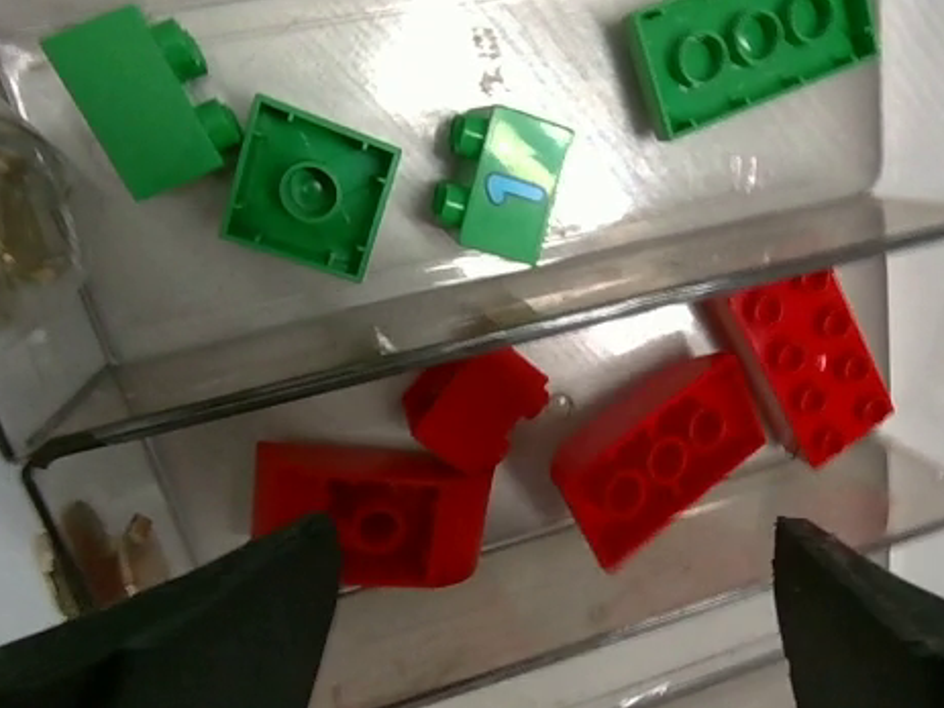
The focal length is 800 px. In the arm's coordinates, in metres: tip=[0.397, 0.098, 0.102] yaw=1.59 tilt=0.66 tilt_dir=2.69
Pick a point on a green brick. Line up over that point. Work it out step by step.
Green brick: pixel (763, 33)
Where the gripper would land: (482, 440)
Offset right in the image ≈ 0.080 m
Offset up in the image ≈ 0.100 m
Image right, in the arm's axes = (cos(yaw), sin(yaw)) = (cos(1.59), sin(1.59)) = (-0.019, 1.000)
Image up, in the arm's axes = (-sin(yaw), cos(yaw)) = (-1.000, -0.019)
Move = offset right · image right + offset up · image up = 0.080 · (-0.019, 1.000) + 0.100 · (-1.000, -0.019) = (-0.102, 0.078) m
New position = tip + move = (0.397, 0.098) + (-0.102, 0.078) = (0.295, 0.176) m
Length of the move = √((-0.102)² + 0.078²) = 0.128 m
Lined up already (within 0.02 m)? 0.128 ≥ 0.02, so no
